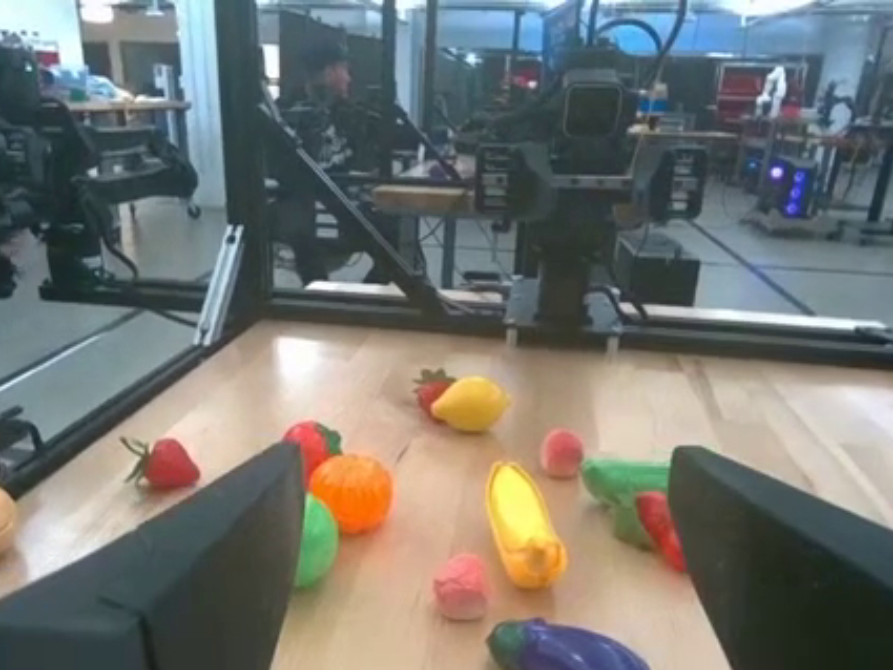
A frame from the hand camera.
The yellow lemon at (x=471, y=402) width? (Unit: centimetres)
4.6 centimetres
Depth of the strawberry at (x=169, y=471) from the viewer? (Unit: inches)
17.6 inches
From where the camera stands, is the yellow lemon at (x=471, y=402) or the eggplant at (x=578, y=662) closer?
The eggplant
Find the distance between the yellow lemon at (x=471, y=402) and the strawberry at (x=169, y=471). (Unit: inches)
8.9 inches
